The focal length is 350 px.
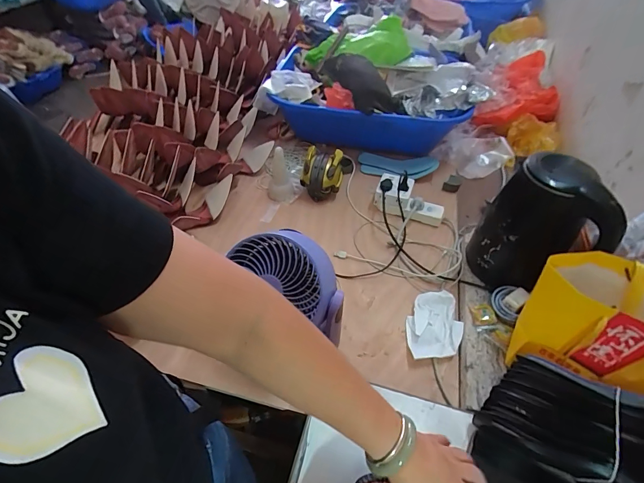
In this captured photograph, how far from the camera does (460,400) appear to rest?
1.887 ft

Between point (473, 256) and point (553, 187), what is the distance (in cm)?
21.0

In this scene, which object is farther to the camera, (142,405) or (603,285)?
(603,285)

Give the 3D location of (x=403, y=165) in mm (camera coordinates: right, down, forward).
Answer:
(238, -223, 1005)

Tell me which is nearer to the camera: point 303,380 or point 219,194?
point 303,380

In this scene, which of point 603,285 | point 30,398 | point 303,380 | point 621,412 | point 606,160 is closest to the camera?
point 30,398

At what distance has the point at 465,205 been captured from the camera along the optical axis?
0.954 m

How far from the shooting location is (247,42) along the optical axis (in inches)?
47.99

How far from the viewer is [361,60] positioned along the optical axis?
922 mm

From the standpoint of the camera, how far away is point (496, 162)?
3.578 ft

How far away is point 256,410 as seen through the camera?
1.134 metres

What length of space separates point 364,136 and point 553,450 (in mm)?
819

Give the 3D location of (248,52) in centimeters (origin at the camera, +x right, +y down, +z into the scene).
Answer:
(-26.1, -67.6, 123.1)

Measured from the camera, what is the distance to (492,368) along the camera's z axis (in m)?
0.607

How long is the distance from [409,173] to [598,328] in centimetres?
62.0

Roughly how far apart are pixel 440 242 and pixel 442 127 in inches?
12.80

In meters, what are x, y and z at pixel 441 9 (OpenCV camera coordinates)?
(0.474, -0.922, 1.370)

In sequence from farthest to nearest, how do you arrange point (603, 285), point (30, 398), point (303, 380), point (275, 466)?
point (275, 466), point (603, 285), point (303, 380), point (30, 398)

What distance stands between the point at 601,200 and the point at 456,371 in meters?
0.364

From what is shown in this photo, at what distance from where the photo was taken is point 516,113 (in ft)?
3.622

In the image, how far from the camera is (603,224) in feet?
1.742

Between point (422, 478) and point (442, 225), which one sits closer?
point (422, 478)

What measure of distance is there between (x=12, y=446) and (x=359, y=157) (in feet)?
3.221
